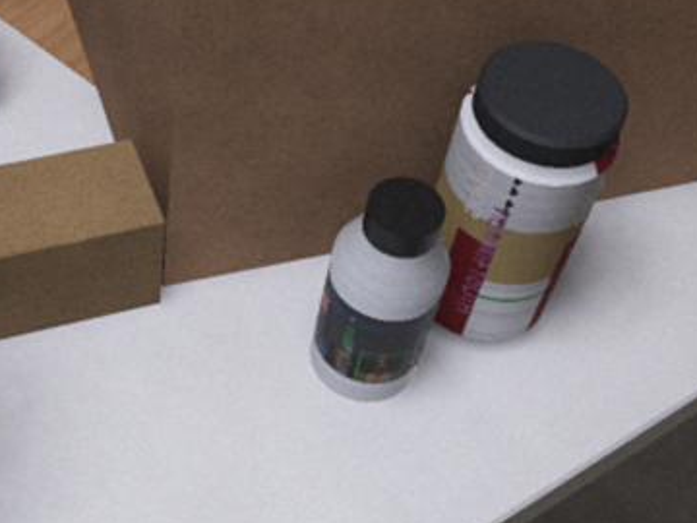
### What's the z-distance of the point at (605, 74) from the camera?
approximately 51.6 cm

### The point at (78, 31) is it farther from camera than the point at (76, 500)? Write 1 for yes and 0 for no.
1

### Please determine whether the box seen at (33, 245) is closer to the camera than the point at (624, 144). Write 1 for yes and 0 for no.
1

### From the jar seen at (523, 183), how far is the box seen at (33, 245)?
approximately 19.4 cm

